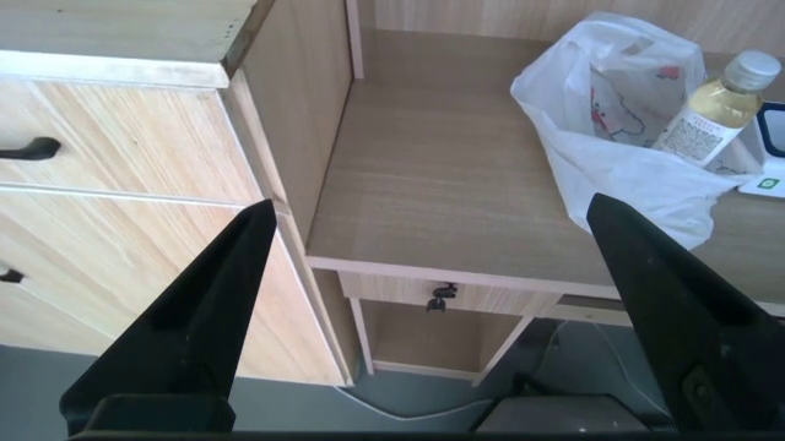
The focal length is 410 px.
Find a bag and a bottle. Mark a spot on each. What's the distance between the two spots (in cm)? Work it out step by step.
Bag: at (601, 92), depth ≈ 60.4 cm
Bottle: at (724, 104), depth ≈ 40.8 cm
Offset in the image plane ≈ 8.1 cm
Depth offset = 60.4 - 40.8 = 19.6 cm
Distance = √(offset in the image plane² + depth offset²) = √(8.1² + 19.6²) = 21.2 cm
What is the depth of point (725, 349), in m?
0.076
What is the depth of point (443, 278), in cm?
46.8
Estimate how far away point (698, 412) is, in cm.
8.3
